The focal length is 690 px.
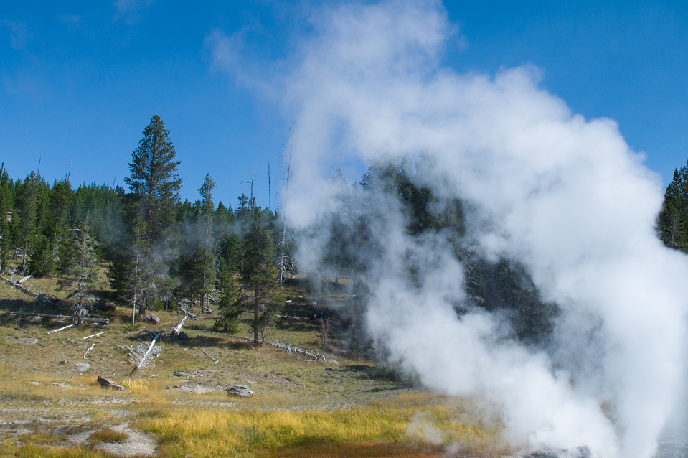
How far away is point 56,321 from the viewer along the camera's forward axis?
7760cm

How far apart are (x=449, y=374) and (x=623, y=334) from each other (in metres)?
12.5

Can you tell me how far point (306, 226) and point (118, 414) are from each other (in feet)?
98.0

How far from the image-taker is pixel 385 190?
48.2m

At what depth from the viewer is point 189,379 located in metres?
62.4

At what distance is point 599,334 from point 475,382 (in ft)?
28.8

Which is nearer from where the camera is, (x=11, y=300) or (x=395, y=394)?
(x=395, y=394)

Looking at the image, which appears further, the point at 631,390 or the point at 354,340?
the point at 354,340

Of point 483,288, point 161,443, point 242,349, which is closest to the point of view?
point 161,443

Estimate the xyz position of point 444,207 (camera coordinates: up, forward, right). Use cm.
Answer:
(143, 4510, 675)

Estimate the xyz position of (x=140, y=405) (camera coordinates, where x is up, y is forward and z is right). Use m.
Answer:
(-10.98, 44.75, -12.45)

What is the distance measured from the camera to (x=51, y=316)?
79.3 m

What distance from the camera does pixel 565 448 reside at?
35524 millimetres

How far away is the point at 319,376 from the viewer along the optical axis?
66383 millimetres

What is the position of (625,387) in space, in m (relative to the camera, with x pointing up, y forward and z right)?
(-9.01, 38.67, 16.13)

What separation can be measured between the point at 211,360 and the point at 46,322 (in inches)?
788

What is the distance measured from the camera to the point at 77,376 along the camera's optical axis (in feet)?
199

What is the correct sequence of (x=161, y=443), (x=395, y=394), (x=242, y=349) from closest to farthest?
1. (x=161, y=443)
2. (x=395, y=394)
3. (x=242, y=349)

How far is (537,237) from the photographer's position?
40281 millimetres

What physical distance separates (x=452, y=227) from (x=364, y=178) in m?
7.48

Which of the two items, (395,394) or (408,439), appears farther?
(395,394)

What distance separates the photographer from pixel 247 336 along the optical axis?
3135 inches

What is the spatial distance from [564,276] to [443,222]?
9512 mm
